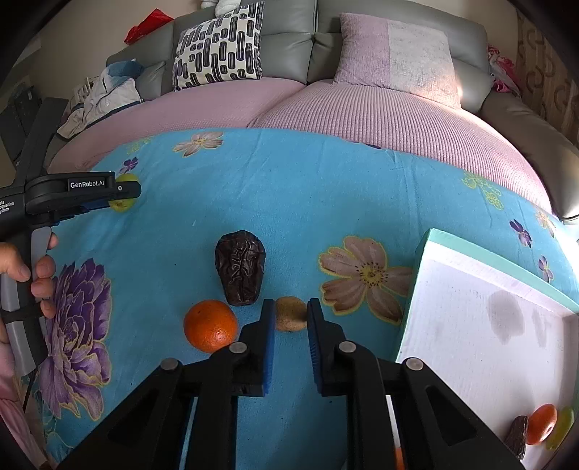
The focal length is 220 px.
farther one between the brown fruit at (x=290, y=313) and the dark wrinkled fruit at (x=240, y=266):
the dark wrinkled fruit
the white tray distance from viewpoint:
12.1 cm
the dark wrinkled fruit at (x=240, y=266) measured width:
3.4 cm
real length of the dark wrinkled fruit at (x=240, y=266):
5.4 cm
